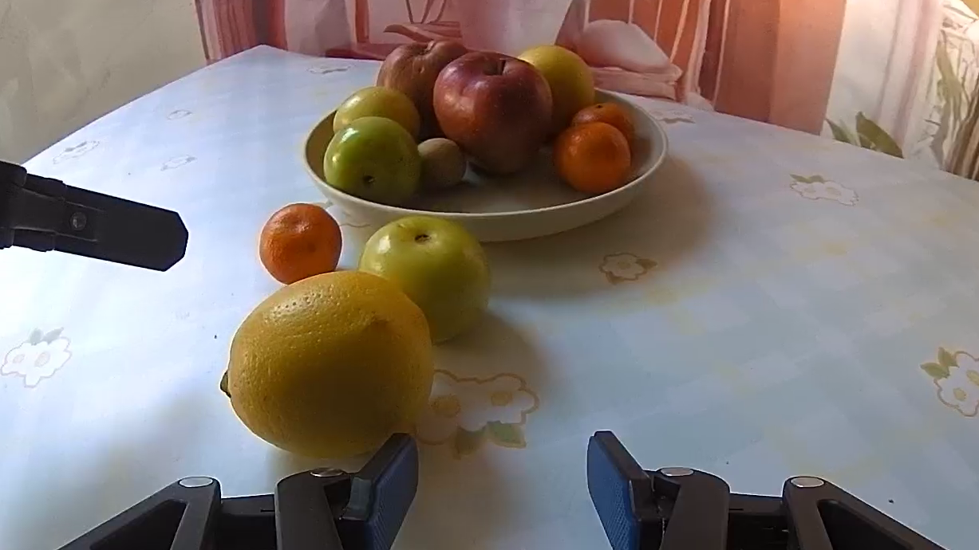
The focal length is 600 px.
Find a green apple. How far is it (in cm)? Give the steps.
Pixel: (430, 257)
Endpoints: (387, 224), (480, 315)
Size in the image = sqrt((480 - 387)^2 + (315 - 224)^2) = 130 px
Real size ≈ 4.6 cm
Distance from the camera = focal length * real size / size in the image = 600 * 4.6 / 130 = 21.2 cm
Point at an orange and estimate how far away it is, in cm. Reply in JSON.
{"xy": [301, 242], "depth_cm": 23.1}
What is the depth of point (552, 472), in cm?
17.6
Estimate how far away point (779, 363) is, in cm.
20.9
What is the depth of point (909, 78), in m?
0.419
